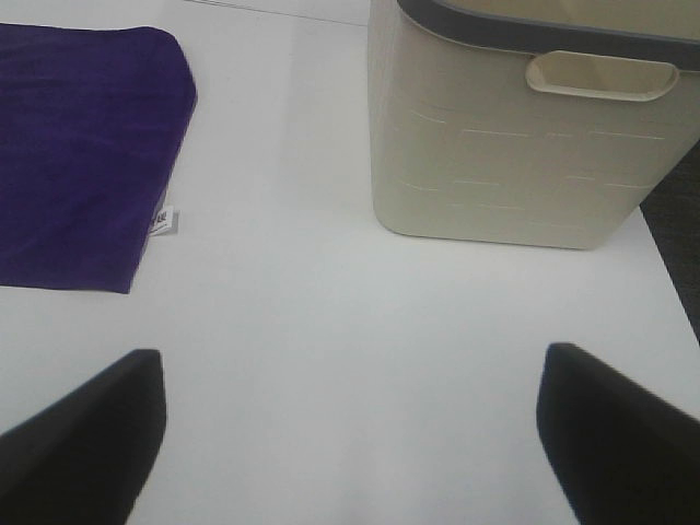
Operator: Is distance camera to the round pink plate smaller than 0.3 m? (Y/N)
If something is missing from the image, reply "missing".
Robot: missing
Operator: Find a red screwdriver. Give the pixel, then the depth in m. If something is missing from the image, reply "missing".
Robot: missing
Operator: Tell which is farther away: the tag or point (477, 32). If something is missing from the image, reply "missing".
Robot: the tag
